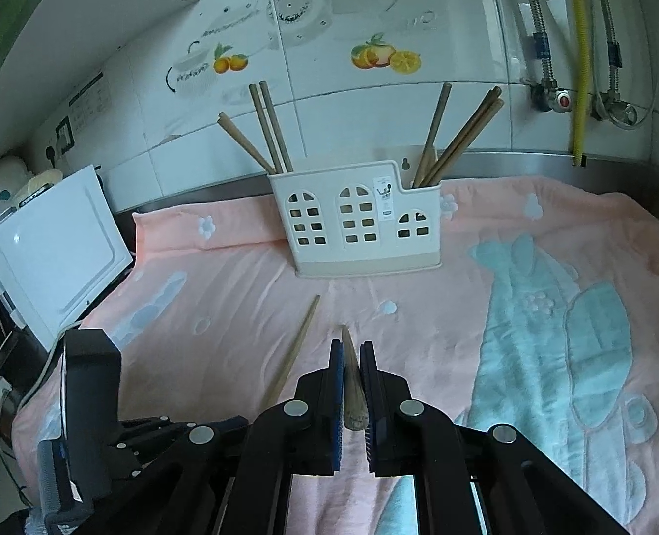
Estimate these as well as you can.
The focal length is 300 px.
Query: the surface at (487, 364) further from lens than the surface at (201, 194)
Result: no
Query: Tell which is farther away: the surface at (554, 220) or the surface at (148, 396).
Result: The surface at (554, 220) is more distant.
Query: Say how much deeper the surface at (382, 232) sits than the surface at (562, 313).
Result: Approximately 3.9 inches.
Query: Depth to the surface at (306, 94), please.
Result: 16.1 inches.
